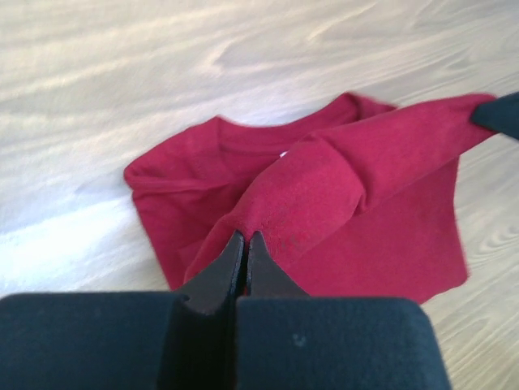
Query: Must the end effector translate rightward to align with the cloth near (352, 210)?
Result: yes
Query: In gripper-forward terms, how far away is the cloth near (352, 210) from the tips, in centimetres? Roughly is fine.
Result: That'd be 4 centimetres.
